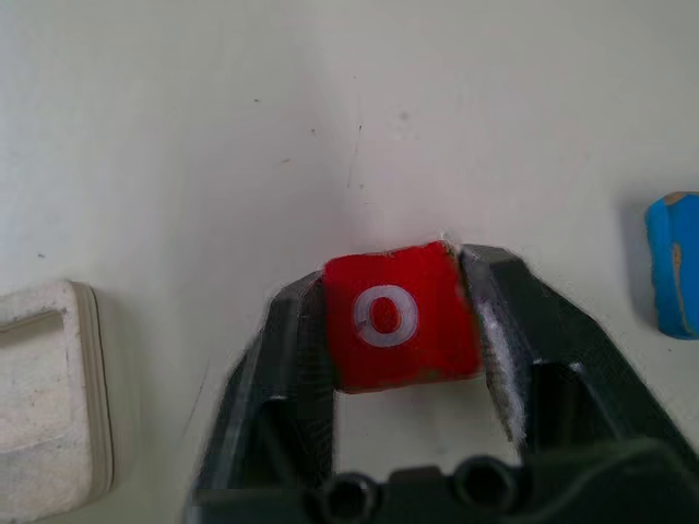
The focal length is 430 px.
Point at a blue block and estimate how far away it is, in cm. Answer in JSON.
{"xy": [672, 262], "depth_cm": 10.5}
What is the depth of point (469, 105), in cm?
12.5
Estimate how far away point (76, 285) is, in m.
0.114
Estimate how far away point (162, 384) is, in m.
0.113
